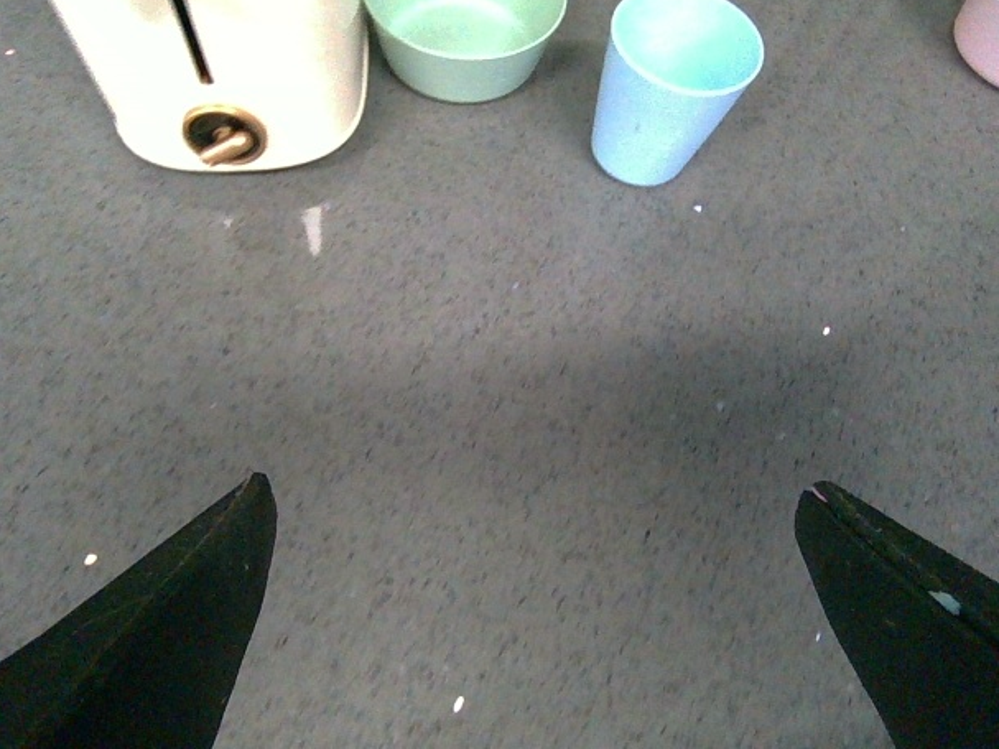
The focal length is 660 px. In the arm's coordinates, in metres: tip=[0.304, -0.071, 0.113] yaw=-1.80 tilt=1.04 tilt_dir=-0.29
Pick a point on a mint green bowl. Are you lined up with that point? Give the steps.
Mint green bowl: at (466, 25)
Where the gripper would land, going straight down: (437, 642)
Gap right in the picture ≈ 0.003 m
Gap up in the picture ≈ 0.365 m
Picture right, in the arm's axes = (cos(yaw), sin(yaw)) = (cos(-1.80), sin(-1.80)) = (-0.227, -0.974)
Picture up, in the arm's axes = (-sin(yaw), cos(yaw)) = (0.974, -0.227)
Move = gap right * picture right + gap up * picture up = 0.003 * (-0.227, -0.974) + 0.365 * (0.974, -0.227) = (0.355, -0.086) m
Goal = tip + move = (0.304, -0.071) + (0.355, -0.086) = (0.659, -0.157) m
Distance to move = sqrt(0.355^2 + (-0.086)^2) = 0.365 m
Lined up (within 0.02 m)? 0.365 >= 0.02, so no
